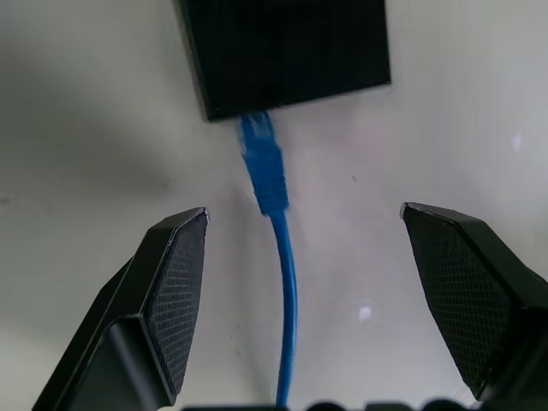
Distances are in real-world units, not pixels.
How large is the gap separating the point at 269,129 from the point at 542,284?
7.3cm

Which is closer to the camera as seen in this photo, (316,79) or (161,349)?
(161,349)

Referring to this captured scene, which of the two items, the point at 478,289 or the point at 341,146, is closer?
the point at 478,289

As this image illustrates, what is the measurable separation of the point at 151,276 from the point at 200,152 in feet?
0.17

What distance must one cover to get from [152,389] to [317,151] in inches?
3.32

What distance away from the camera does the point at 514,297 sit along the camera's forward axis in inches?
2.33

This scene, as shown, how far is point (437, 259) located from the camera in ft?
0.27

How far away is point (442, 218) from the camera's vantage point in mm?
83

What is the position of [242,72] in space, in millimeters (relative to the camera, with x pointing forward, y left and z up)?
(92, 7, 36)

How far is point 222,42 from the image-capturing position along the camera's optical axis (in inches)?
3.45

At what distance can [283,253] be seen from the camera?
0.11 metres

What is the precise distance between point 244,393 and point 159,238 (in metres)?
0.09

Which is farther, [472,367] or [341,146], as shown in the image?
[341,146]

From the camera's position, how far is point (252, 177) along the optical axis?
0.10 m

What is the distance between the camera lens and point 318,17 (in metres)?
0.09

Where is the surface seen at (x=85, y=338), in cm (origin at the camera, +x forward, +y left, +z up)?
(5.7, 3.1, -2.3)

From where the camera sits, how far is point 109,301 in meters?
0.06
